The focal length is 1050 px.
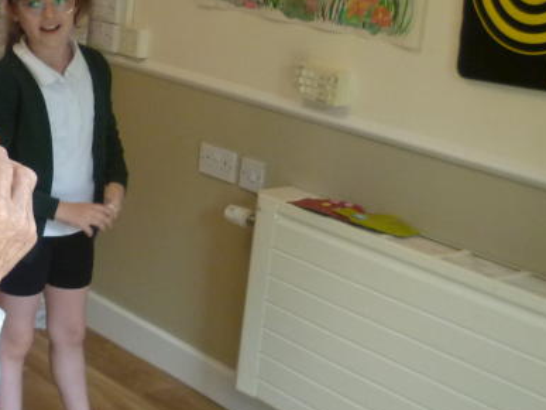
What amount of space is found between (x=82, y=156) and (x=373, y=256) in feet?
2.39

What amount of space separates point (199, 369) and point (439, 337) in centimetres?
106

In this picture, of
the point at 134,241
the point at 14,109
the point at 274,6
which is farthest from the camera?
the point at 134,241

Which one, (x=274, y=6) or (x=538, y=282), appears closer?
(x=538, y=282)

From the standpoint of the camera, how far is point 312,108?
9.21 feet

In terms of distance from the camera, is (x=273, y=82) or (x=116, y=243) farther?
(x=116, y=243)

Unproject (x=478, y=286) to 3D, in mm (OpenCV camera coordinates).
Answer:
(433, 171, 2302)

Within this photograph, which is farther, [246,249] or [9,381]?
[246,249]

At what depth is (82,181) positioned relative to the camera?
2.51 metres

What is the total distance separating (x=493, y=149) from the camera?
245 cm

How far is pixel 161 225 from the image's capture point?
333 centimetres

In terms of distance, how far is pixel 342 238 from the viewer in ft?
8.40

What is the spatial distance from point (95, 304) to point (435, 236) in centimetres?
147

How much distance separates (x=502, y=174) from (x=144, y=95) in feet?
4.33

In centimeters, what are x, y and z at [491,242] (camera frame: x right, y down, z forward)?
(49, 8, 247)

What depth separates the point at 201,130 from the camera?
10.3 feet

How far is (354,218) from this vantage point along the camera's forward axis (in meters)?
2.58

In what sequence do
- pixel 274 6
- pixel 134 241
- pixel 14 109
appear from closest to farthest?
1. pixel 14 109
2. pixel 274 6
3. pixel 134 241

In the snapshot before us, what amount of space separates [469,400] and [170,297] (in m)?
1.24

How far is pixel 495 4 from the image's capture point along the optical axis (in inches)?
93.9

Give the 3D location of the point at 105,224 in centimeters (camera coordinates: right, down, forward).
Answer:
(-38, 4, 237)

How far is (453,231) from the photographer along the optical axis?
2.54 m

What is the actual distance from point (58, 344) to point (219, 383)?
72 cm
